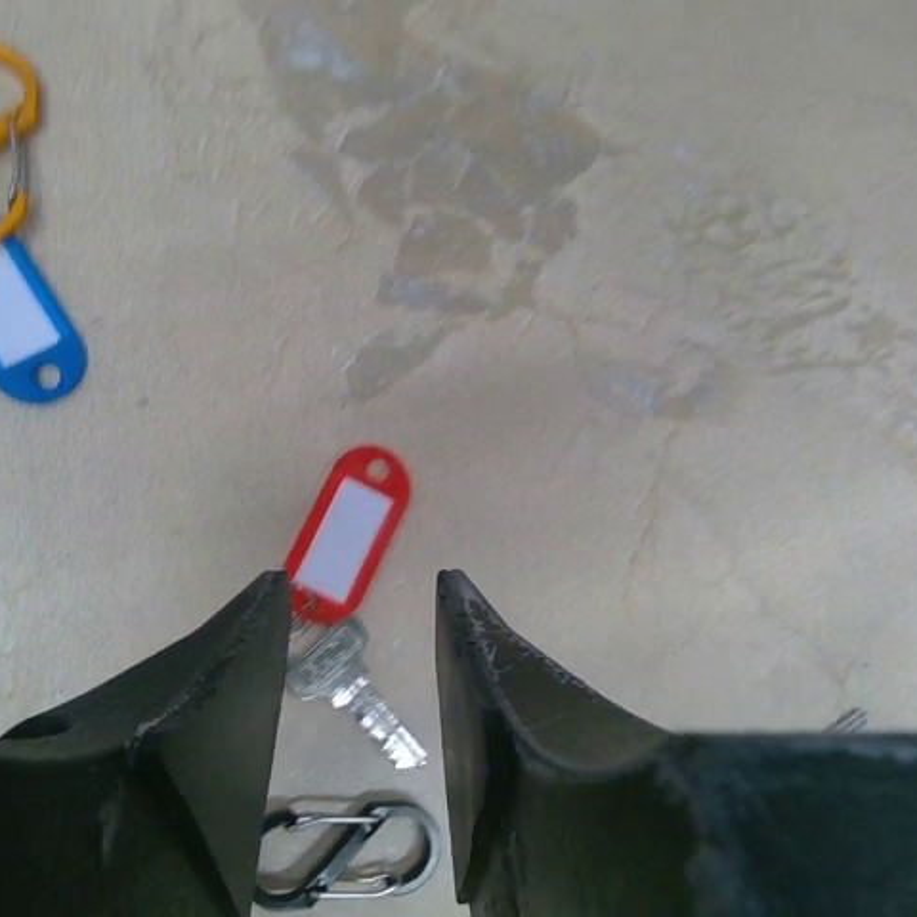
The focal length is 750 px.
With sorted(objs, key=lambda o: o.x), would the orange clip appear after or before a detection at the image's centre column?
before
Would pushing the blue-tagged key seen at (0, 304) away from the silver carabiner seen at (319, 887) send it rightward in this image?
no
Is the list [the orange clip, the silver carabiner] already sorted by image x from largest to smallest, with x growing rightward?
no
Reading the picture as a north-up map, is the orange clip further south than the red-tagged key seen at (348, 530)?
no
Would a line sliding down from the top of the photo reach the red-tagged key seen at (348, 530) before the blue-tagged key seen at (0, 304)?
no
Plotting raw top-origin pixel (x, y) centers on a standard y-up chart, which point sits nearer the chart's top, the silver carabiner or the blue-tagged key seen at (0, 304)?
the silver carabiner
